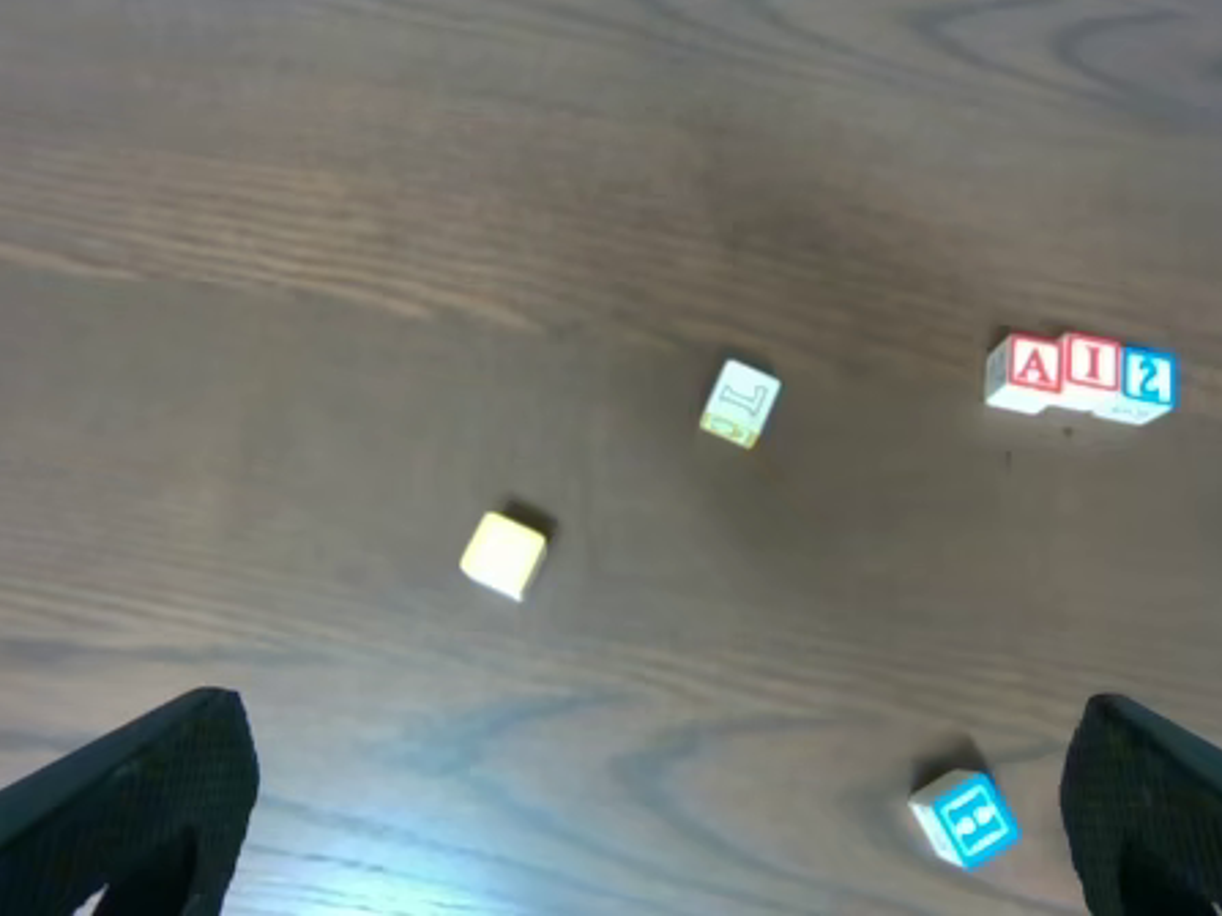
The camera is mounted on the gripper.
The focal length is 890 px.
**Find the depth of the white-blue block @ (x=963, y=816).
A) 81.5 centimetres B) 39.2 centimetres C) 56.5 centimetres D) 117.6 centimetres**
B)

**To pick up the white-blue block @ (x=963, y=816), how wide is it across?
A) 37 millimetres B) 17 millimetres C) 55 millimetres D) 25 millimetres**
A)

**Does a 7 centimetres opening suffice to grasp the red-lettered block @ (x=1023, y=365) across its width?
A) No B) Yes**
B)

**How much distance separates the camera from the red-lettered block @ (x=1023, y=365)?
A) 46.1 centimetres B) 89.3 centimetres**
A)

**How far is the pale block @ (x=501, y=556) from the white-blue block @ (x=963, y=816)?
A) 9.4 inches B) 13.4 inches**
A)

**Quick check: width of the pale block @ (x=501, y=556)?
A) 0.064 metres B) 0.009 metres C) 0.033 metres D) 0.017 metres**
C)

